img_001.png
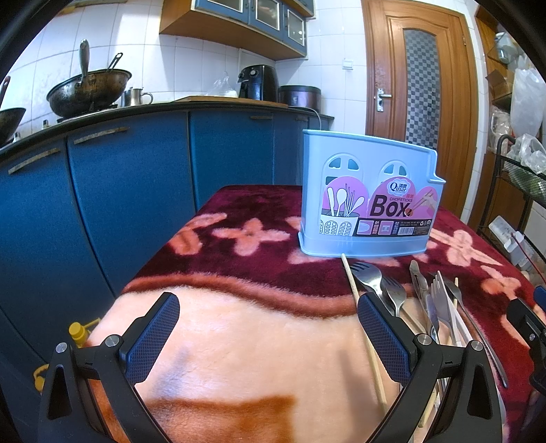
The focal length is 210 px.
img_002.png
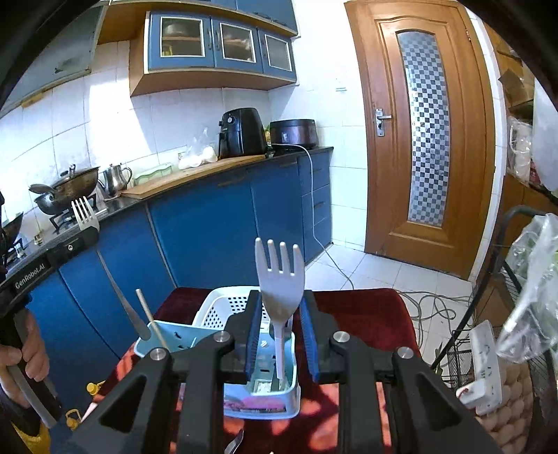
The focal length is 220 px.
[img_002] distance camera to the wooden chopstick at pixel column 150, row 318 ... 24 cm.
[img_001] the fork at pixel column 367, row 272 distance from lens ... 19 cm.
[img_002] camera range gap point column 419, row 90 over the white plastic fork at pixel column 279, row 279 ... 69 cm.
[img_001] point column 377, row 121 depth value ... 129 cm.
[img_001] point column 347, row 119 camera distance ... 144 cm.
